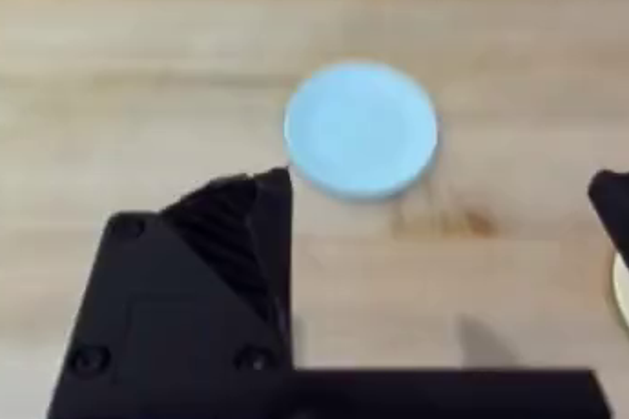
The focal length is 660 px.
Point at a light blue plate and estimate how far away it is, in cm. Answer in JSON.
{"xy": [363, 130], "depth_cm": 50.4}
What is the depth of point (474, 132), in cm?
50.5
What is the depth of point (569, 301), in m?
0.443
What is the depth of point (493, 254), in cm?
45.9
